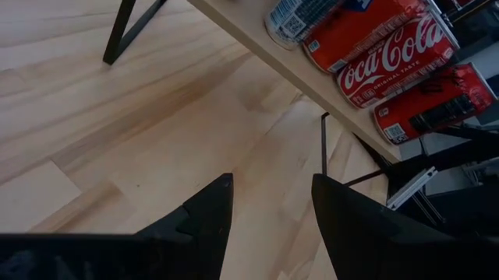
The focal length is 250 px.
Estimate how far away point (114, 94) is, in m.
0.297
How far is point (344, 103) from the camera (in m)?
0.331
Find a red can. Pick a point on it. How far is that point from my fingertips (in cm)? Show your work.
Where the fingertips would meet: pixel (274, 186), depth ≈ 11.0 cm
Red can: pixel (453, 96), depth ≈ 29.2 cm
Forward = object depth − fingertip depth = 29.2 − 11.0 = 18.2 cm
Right of the fingertips ≈ 22.6 cm
Down from the fingertips ≈ -7.2 cm
Total distance = √(forward² + right² + down²) = √(18.2² + 22.6² + (-7.2)²) = 29.9 cm
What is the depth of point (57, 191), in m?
0.224
